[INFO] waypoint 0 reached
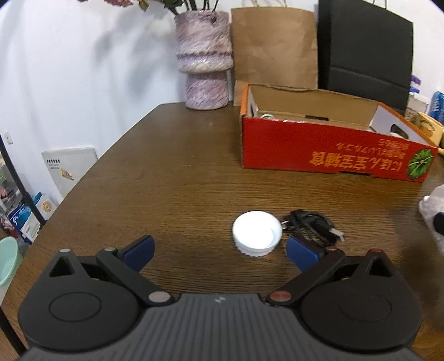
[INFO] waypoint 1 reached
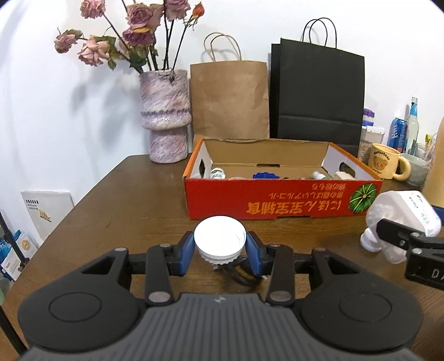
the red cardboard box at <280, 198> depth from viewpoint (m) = 0.290
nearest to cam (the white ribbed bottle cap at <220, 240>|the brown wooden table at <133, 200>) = white ribbed bottle cap
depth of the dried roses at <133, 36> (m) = 0.313
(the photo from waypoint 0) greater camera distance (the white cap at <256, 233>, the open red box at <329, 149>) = open red box
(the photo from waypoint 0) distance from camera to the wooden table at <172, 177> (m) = 0.262
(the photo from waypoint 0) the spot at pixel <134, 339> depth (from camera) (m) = 0.038
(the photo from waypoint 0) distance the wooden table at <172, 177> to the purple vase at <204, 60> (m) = 0.288
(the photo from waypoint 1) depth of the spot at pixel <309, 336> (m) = 0.039
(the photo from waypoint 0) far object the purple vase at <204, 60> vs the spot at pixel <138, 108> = spot at pixel <138, 108>
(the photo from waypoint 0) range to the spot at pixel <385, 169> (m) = 0.230
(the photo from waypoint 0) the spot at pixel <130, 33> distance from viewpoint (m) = 0.452
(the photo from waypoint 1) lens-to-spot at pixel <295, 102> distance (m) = 0.459
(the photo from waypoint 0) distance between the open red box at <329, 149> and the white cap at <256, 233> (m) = 0.149
